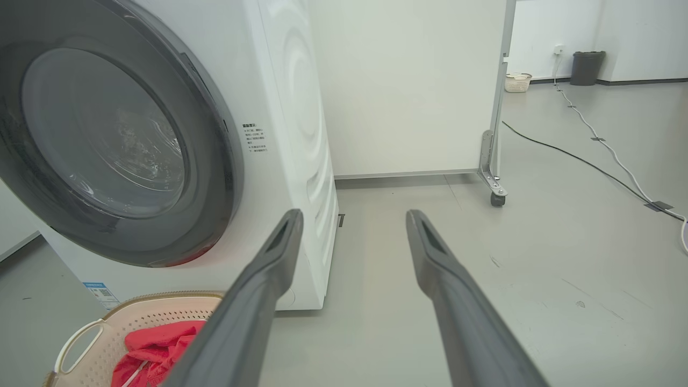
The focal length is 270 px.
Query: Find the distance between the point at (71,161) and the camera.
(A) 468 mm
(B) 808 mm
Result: A
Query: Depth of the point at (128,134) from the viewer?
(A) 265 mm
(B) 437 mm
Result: B
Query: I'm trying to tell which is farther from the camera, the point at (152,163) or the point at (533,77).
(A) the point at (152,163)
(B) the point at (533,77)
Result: B
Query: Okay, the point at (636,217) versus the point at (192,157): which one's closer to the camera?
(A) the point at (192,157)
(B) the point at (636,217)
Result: A
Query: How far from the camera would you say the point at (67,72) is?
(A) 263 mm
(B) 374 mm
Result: B
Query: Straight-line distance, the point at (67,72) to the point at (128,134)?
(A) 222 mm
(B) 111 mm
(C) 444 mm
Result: B
